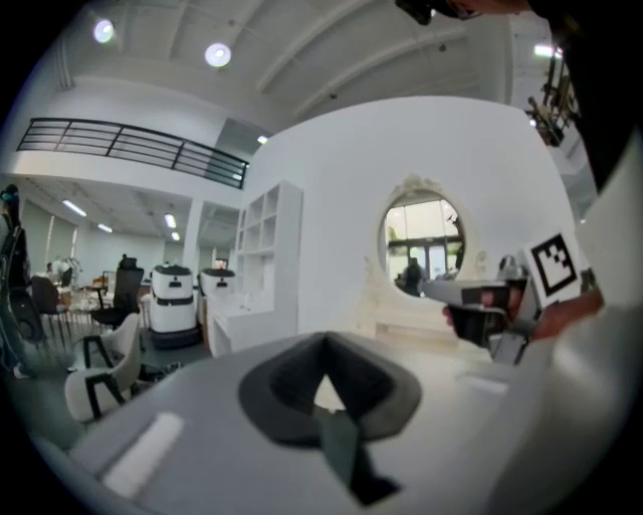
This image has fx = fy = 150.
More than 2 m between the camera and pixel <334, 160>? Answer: no
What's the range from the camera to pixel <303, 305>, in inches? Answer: about 49.0 in
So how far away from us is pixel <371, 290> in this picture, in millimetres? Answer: about 816 mm
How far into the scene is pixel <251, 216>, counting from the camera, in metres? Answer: about 1.638 m
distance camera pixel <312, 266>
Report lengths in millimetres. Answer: about 1223 mm
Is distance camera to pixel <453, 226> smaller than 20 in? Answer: no
